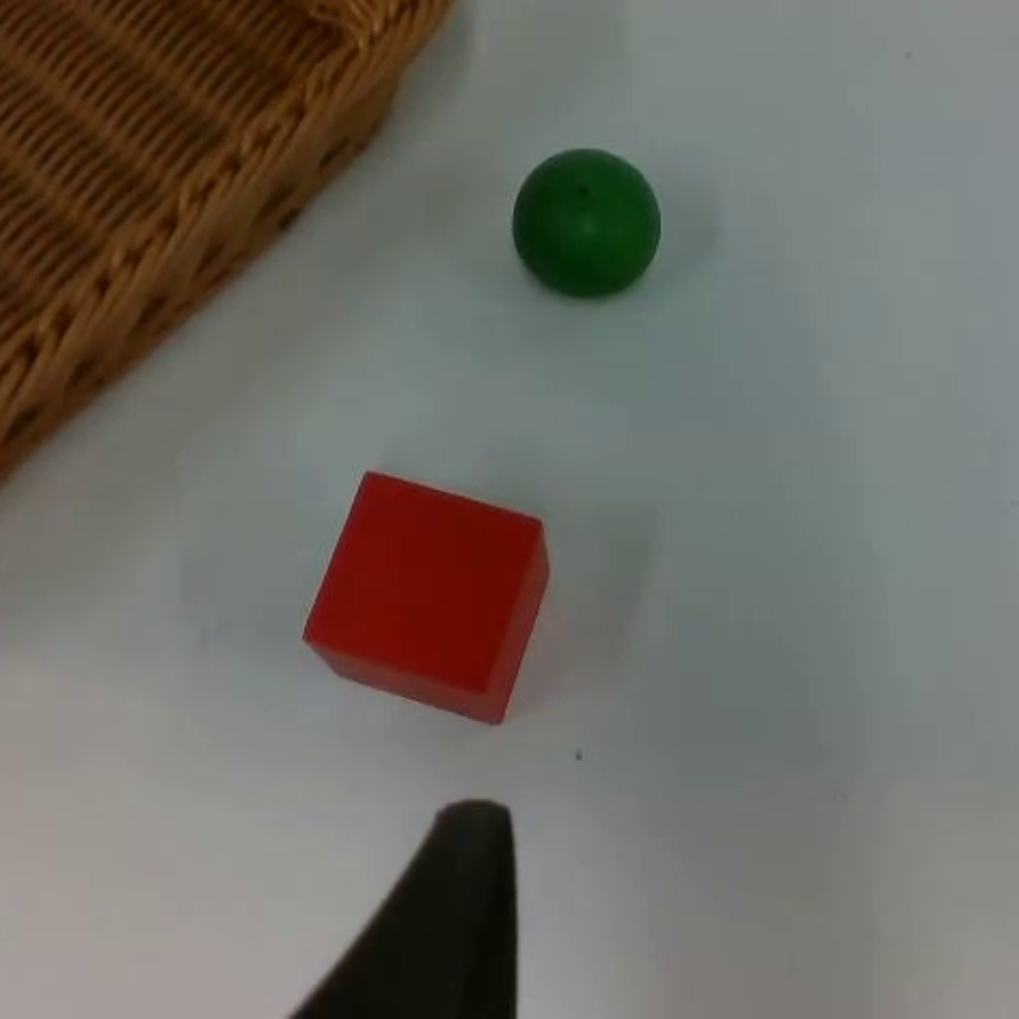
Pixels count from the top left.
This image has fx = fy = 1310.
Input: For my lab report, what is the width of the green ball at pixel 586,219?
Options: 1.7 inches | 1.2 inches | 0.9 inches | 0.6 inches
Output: 1.7 inches
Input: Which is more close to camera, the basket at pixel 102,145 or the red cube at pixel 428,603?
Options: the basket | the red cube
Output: the red cube
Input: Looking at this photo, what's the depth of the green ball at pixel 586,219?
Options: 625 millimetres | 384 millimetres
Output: 384 millimetres
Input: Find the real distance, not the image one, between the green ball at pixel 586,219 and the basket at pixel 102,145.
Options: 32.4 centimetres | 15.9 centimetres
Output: 15.9 centimetres
